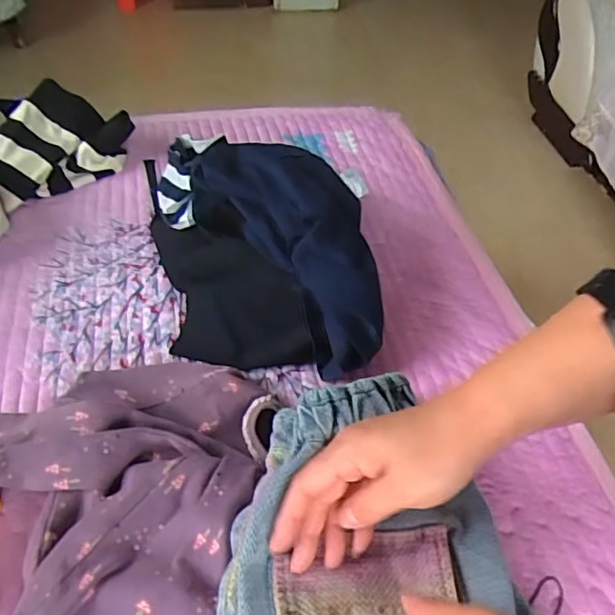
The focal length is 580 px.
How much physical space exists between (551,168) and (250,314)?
1.34 m

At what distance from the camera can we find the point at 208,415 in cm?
46.7

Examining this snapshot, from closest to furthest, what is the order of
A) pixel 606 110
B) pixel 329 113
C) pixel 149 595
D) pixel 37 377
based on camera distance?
pixel 149 595 < pixel 37 377 < pixel 329 113 < pixel 606 110

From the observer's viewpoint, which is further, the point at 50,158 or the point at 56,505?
the point at 50,158

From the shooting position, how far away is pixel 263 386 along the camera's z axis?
0.50 metres

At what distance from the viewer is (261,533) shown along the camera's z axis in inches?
13.97

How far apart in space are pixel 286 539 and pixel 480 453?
128mm

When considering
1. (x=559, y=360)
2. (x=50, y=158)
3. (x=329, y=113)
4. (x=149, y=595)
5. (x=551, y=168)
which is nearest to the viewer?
(x=559, y=360)

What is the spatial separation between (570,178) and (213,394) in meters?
1.41

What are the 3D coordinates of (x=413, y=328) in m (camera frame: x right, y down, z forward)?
(0.101, 0.020, 0.550)

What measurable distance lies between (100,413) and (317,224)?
8.65 inches

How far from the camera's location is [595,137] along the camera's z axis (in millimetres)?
1466

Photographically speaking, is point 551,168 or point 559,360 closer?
point 559,360

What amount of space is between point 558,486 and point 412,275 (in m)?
0.24

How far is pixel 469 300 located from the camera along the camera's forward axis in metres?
0.58

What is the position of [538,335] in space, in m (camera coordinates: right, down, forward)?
(0.130, 0.016, 0.327)

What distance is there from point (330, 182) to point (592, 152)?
1.25m

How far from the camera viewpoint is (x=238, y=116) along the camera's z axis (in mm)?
790

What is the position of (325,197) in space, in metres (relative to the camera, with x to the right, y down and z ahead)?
(0.015, -0.095, 0.497)

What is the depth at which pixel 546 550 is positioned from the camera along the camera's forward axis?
422 millimetres

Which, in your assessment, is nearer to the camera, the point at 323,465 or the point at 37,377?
the point at 323,465

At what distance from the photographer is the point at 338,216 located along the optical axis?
1.598 feet

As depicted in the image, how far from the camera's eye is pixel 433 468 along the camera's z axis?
1.071 feet
